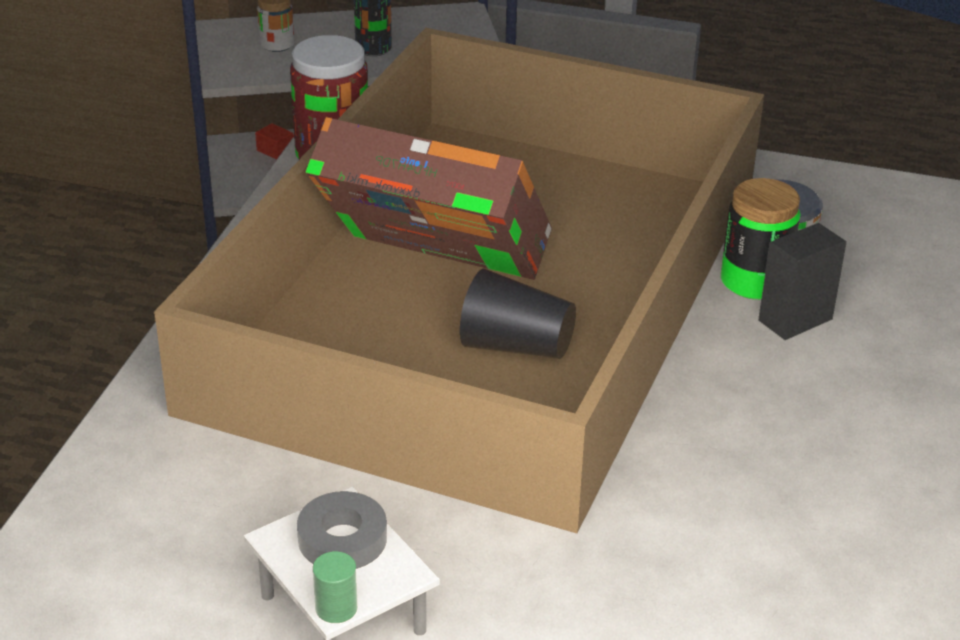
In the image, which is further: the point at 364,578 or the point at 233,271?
the point at 233,271

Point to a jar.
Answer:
(754, 231)

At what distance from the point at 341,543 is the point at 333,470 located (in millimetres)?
196

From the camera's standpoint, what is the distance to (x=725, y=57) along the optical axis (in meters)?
4.003

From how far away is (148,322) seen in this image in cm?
309.9

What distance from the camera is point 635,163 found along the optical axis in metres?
1.856

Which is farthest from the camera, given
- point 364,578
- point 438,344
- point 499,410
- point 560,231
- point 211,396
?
point 560,231

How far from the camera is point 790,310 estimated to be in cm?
158.2

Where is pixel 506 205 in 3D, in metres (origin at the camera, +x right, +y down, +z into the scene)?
(0.025, -0.108, 1.524)

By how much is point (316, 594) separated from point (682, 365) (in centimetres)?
51.2

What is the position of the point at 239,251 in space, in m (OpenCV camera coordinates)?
(-0.227, -0.065, 1.529)

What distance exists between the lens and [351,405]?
1.400 metres

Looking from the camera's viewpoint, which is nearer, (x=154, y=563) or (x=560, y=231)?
(x=154, y=563)

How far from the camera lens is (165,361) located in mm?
1459

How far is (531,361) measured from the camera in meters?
1.568

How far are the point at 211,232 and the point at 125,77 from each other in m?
0.517

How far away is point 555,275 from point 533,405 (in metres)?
0.372

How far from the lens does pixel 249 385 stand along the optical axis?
4.706ft
